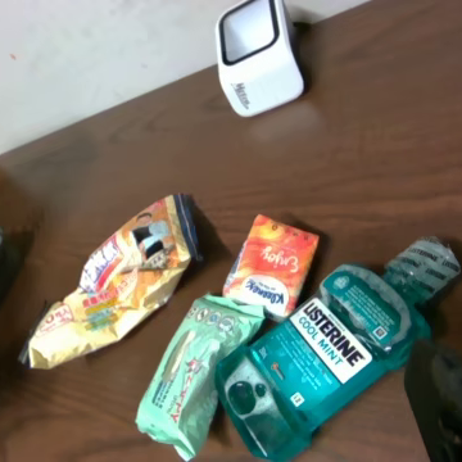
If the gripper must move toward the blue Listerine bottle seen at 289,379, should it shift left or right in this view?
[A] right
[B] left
A
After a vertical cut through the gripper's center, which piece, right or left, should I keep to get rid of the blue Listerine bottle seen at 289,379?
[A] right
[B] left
B
